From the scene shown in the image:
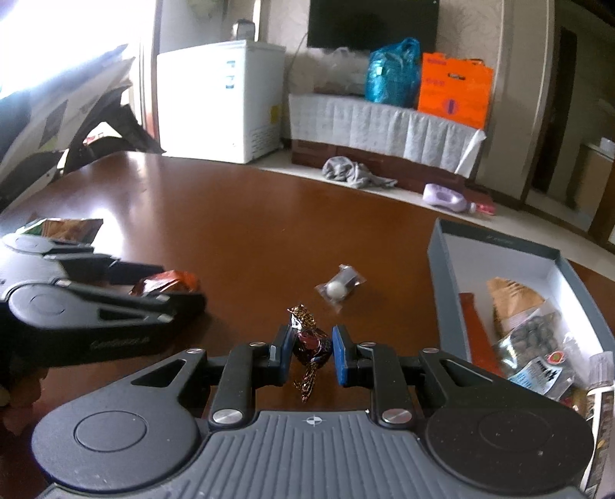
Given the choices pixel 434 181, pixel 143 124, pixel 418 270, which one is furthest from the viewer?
pixel 143 124

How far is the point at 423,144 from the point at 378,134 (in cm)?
26.4

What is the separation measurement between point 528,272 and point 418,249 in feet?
0.411

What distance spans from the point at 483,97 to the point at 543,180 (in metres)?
1.870

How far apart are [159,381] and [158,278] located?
0.144 metres

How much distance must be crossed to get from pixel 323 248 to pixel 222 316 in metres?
0.119

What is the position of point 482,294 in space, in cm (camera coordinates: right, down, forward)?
(14.9, 2.8, 21.4)

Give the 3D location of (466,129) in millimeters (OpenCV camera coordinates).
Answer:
(820, -705, 1231)

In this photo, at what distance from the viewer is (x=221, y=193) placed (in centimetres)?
36.8

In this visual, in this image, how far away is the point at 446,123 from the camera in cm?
126.6

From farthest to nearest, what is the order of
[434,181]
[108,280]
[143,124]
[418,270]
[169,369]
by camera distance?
[143,124] > [434,181] > [418,270] > [108,280] > [169,369]

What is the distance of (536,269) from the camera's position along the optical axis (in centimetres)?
23.1

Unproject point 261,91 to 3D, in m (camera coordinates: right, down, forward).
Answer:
(-0.323, -1.096, 1.569)

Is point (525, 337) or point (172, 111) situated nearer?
point (525, 337)

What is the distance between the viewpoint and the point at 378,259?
0.266 m

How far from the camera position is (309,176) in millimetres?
1645

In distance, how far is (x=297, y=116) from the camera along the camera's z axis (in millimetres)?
1617

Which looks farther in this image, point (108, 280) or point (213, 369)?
point (108, 280)

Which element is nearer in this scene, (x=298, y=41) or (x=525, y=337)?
(x=525, y=337)

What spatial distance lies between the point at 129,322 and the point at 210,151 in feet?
6.251

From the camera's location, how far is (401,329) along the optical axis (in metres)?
0.198

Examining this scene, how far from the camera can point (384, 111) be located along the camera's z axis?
4.564ft

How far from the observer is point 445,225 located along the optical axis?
0.252m
